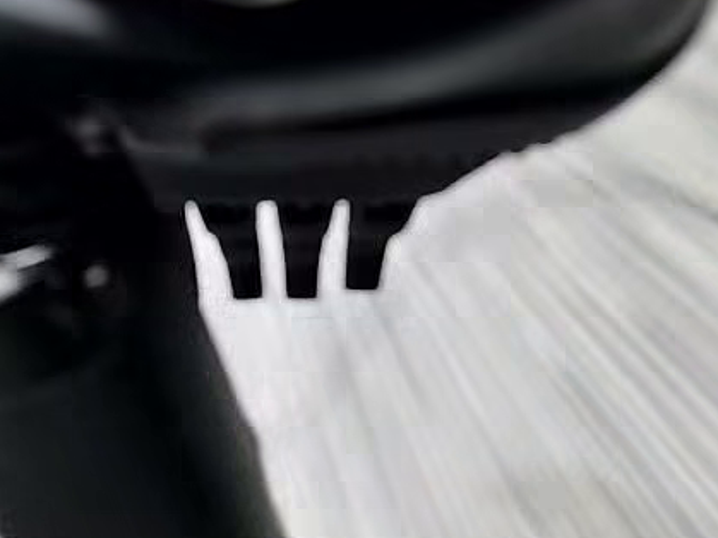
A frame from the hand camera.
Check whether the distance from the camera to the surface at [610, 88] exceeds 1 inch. Yes.
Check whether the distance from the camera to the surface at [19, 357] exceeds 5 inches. No.
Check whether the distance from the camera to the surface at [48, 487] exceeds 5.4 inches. No.
